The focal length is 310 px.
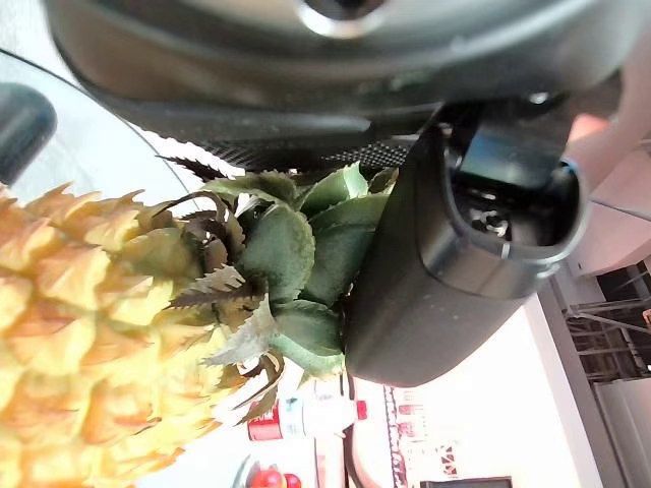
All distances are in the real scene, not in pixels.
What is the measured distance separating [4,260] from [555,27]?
115mm

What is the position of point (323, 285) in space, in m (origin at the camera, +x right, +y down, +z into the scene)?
(-0.004, 0.007, 0.080)

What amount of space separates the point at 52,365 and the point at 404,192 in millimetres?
88

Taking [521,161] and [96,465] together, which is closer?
[521,161]

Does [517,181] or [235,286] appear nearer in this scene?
[517,181]

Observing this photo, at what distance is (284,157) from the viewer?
0.073 metres

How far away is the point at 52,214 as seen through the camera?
0.276 ft

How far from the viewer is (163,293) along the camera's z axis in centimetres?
8.2

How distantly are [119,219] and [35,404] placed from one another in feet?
0.157

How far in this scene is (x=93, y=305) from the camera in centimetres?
7.5

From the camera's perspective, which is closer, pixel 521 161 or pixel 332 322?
pixel 521 161

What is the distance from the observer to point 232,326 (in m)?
0.084

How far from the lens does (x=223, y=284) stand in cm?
8.0

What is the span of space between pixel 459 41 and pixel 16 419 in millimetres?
114

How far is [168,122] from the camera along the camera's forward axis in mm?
57

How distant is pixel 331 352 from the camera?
83 millimetres

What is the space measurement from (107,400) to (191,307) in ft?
0.100

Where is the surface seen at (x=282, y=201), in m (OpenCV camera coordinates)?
(-0.014, -0.014, 0.078)

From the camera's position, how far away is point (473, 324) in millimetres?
60

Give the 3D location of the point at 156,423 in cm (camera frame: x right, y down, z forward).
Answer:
(-5.2, 4.7, 8.8)

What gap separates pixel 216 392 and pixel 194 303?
0.031 m
